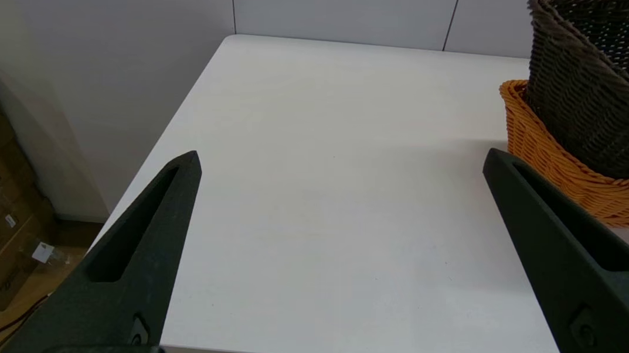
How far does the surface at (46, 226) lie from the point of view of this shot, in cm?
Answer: 111.1 cm
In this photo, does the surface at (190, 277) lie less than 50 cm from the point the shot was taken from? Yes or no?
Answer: yes
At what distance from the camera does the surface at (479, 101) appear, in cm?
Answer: 58.2 cm
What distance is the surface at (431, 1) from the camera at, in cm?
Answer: 65.3 cm
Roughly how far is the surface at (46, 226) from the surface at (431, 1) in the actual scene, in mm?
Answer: 1181 mm
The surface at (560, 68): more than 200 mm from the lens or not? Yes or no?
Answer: yes
